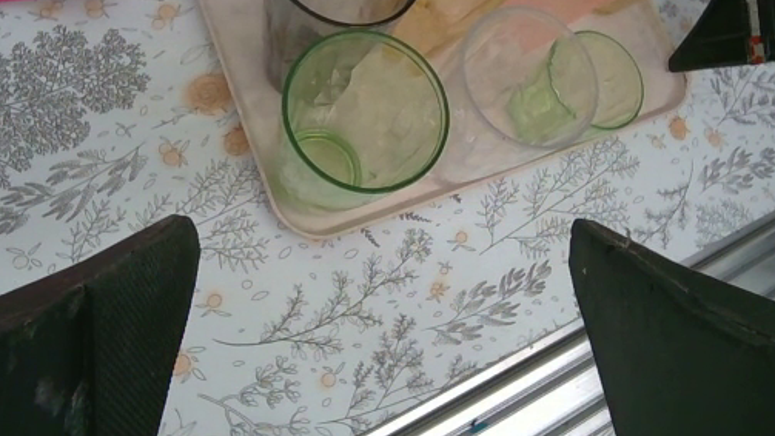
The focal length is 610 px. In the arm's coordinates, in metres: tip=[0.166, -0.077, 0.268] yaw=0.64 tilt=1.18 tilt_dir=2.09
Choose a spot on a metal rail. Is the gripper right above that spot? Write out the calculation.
Metal rail: pixel (504, 430)
Where the gripper would land: (276, 296)
Error right in the image ≈ 0.160 m
Error up in the image ≈ -0.087 m
Image right, in the arm's axes = (cos(yaw), sin(yaw)) = (cos(0.64), sin(0.64)) = (0.802, 0.597)
Image up, in the arm's axes = (-sin(yaw), cos(yaw)) = (-0.597, 0.802)
Move = error right × image right + error up × image up = 0.160 × (0.802, 0.597) + (-0.087) × (-0.597, 0.802) = (0.180, 0.026) m
Goal = tip + move = (0.166, -0.077) + (0.180, 0.026) = (0.346, -0.051) m
Distance to move = √(0.180² + 0.026²) = 0.182 m
Lined up (within 0.02 m)? 0.182 ≥ 0.02, so no
